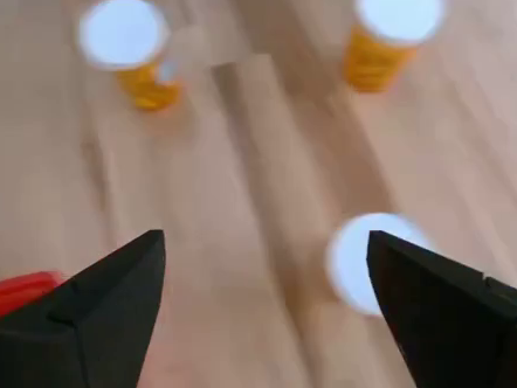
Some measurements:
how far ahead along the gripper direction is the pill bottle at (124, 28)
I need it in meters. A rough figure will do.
Approximately 0.13 m.
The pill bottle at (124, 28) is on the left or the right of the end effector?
The pill bottle at (124, 28)? left.
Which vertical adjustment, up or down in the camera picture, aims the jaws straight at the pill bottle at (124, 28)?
Up, in the image.
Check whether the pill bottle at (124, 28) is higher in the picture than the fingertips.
Yes.
